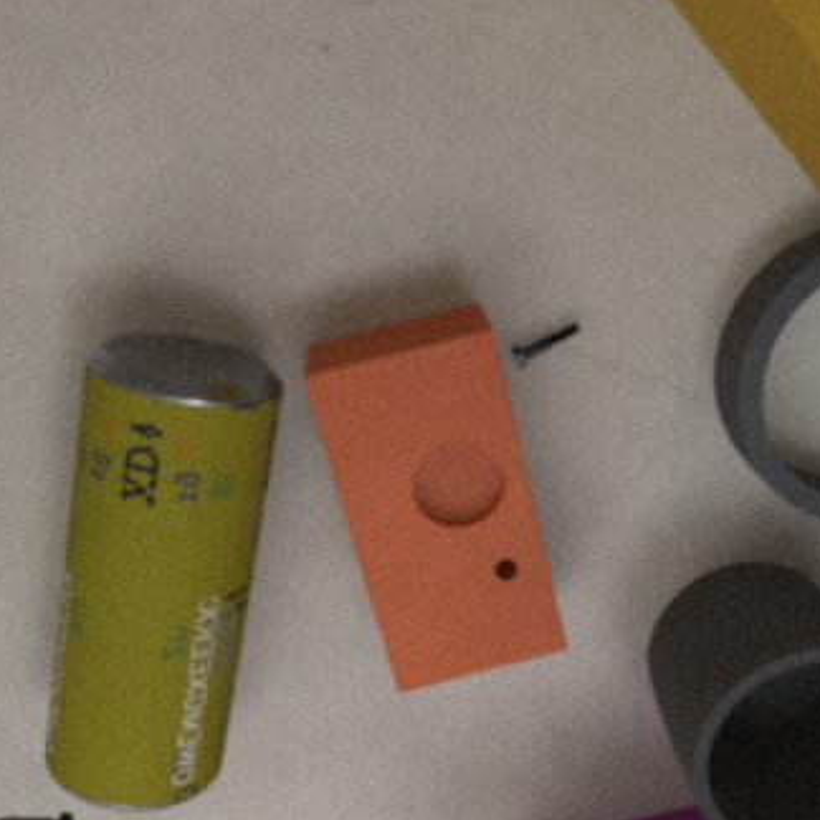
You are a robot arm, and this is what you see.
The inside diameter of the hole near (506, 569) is 0.7cm.
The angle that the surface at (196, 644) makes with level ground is 33°.
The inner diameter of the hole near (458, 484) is 2.7cm.
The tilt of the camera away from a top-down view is 17°.
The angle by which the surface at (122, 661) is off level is 9°.
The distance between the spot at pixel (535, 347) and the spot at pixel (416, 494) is 5.9cm.
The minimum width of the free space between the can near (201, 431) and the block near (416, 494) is 0.7cm.
